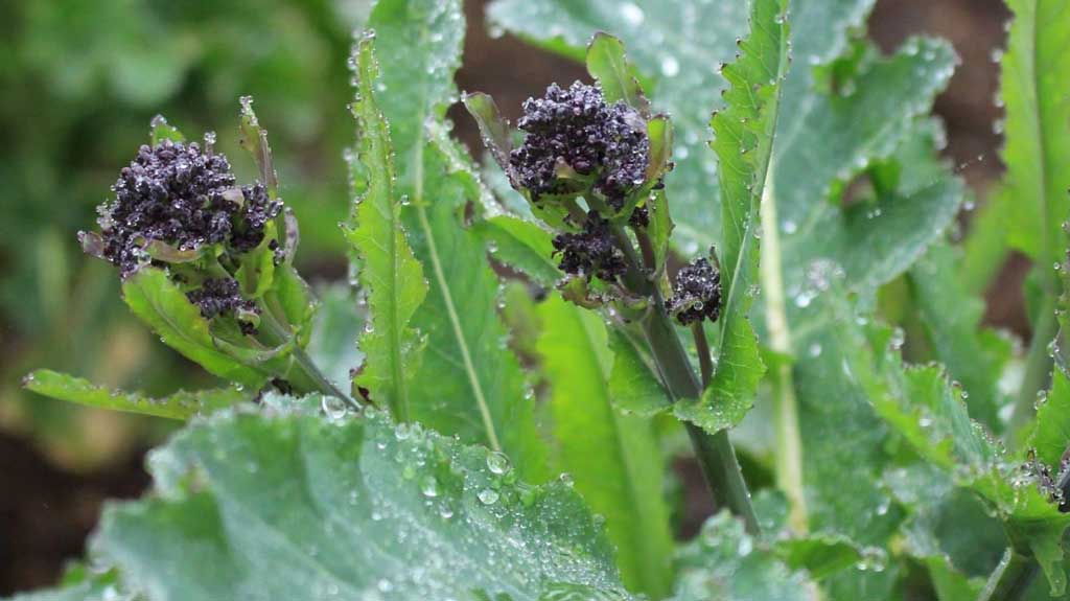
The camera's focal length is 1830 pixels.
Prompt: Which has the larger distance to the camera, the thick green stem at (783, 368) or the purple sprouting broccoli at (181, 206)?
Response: the thick green stem

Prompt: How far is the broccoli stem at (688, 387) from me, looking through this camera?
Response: 14 inches

